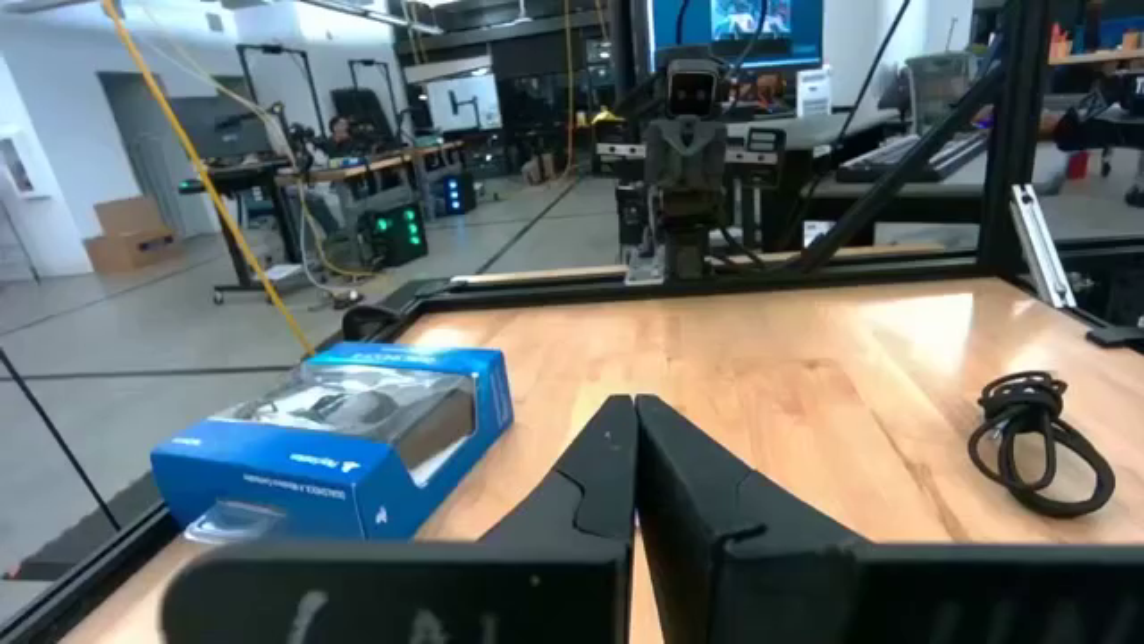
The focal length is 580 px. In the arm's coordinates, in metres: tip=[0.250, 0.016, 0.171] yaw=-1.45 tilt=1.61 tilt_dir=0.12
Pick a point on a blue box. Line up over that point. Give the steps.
Blue box: at (288, 471)
Going straight down, the gripper lands: below the picture
Error right in the picture ~ -0.194 m
Error up in the picture ~ 0.195 m
Picture right, in the arm's axes = (cos(yaw), sin(yaw)) = (cos(-1.45), sin(-1.45)) = (0.121, -0.993)
Picture up, in the arm's axes = (-sin(yaw), cos(yaw)) = (0.993, 0.121)
Move = error right * picture right + error up * picture up = -0.194 * (0.121, -0.993) + 0.195 * (0.993, 0.121) = (0.170, 0.216) m
Goal = tip + move = (0.250, 0.016) + (0.170, 0.216) = (0.420, 0.232) m
Distance to move = sqrt(0.170**2 + 0.216**2) = 0.275 m
Lined up already (within 0.02 m)? 0.275 >= 0.02, so no
